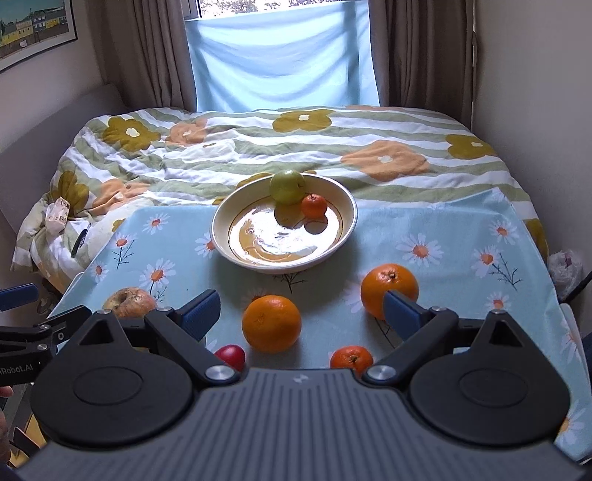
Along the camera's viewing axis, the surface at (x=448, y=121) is 1132 mm out.
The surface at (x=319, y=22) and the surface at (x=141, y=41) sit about 1070 mm from each other.
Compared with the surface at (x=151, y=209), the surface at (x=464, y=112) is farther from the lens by 722 mm.
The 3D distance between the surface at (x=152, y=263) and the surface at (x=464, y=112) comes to 1551 mm.
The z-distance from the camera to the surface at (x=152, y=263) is 375 mm.
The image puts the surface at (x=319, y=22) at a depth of 1237 mm.
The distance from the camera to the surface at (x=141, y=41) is 1172 mm.
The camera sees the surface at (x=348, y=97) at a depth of 1521 mm.
